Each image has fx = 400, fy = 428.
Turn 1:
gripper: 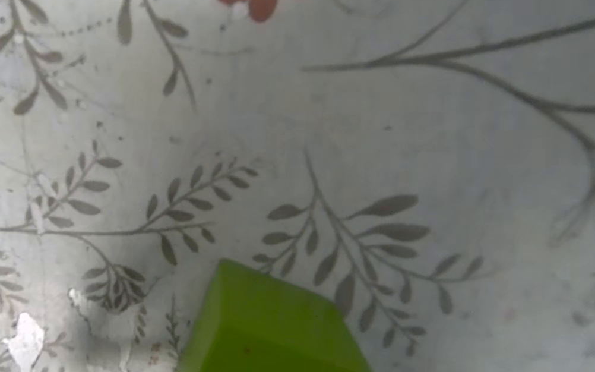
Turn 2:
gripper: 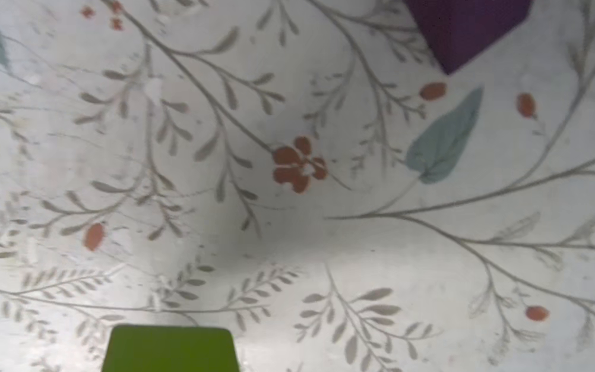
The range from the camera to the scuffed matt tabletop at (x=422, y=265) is 16.8 cm.
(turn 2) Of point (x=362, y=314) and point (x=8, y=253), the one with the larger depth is point (x=362, y=314).
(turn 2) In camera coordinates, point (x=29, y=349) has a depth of 13.5 cm.
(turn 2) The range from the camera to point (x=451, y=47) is 15.1 cm.
